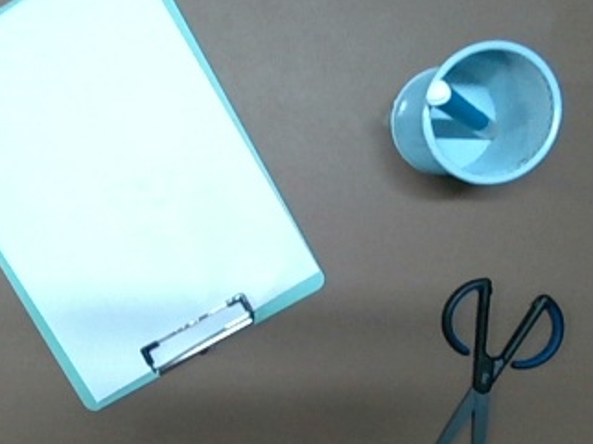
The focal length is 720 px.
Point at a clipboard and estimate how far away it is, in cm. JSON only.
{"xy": [76, 120], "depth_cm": 55.4}
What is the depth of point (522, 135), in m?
0.495
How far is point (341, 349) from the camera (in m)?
0.579
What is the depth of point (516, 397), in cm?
58.2
